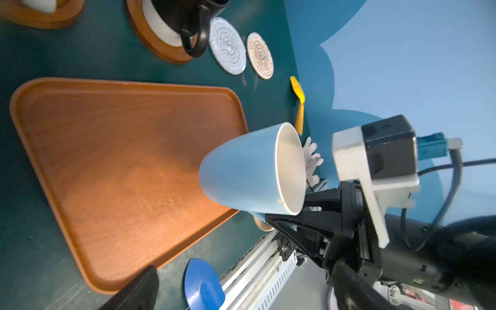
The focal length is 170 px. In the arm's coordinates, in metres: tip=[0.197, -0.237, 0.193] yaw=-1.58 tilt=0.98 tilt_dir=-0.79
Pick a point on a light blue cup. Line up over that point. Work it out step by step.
Light blue cup: at (252, 171)
Where the gripper would land: (137, 232)
Offset right in the image ≈ 0.042 m
Offset up in the image ≈ 0.058 m
Image right, in the arm's axes = (cos(yaw), sin(yaw)) = (cos(-1.58), sin(-1.58)) = (-0.009, -1.000)
Image up, in the arm's axes = (-sin(yaw), cos(yaw)) = (1.000, -0.009)
Move = offset right · image right + offset up · image up = 0.042 · (-0.009, -1.000) + 0.058 · (1.000, -0.009) = (0.058, -0.043) m
New position = tip + move = (0.197, -0.237) + (0.058, -0.043) = (0.255, -0.280) m
Distance to move = √(0.058² + (-0.043)²) = 0.072 m
Lined up to begin with (within 0.02 m)? 0.072 ≥ 0.02, so no
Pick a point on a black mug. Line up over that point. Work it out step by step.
Black mug: at (188, 15)
Where the gripper would land: (137, 232)
Offset right in the image ≈ 0.014 m
Offset up in the image ≈ 0.245 m
Image right, in the arm's axes = (cos(yaw), sin(yaw)) = (cos(-1.58), sin(-1.58)) = (-0.009, -1.000)
Image up, in the arm's axes = (-sin(yaw), cos(yaw)) = (1.000, -0.009)
Move = offset right · image right + offset up · image up = 0.014 · (-0.009, -1.000) + 0.245 · (1.000, -0.009) = (0.245, -0.016) m
New position = tip + move = (0.197, -0.237) + (0.245, -0.016) = (0.442, -0.253) m
Distance to move = √(0.245² + (-0.016)²) = 0.246 m
Lined up to begin with (within 0.02 m)? 0.246 ≥ 0.02, so no
